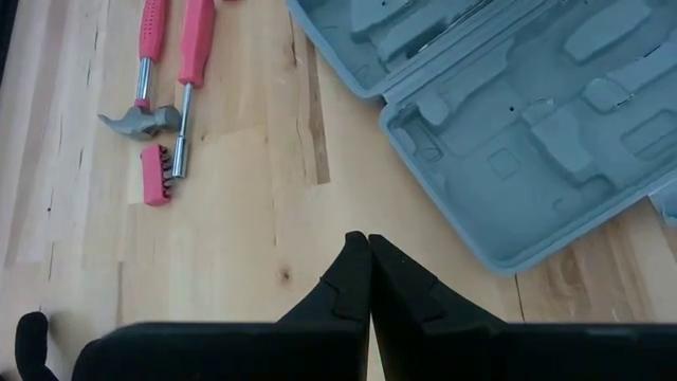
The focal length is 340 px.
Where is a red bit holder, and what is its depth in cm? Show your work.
Location: (156, 158)
Edges: (143, 176), (170, 174)
Size in the image = √((170 - 143)² + (176 - 174)²) = 27 px
Physical size ≈ 2.2 cm
Depth = focal length × physical size / size in the image = 340 × 2.2 / 27 = 27.7 cm
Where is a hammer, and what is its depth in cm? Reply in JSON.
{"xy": [142, 122], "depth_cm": 27.9}
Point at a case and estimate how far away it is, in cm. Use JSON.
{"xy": [525, 86], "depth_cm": 21.0}
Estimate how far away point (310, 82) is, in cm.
26.4
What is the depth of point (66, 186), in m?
0.305
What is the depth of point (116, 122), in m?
0.287
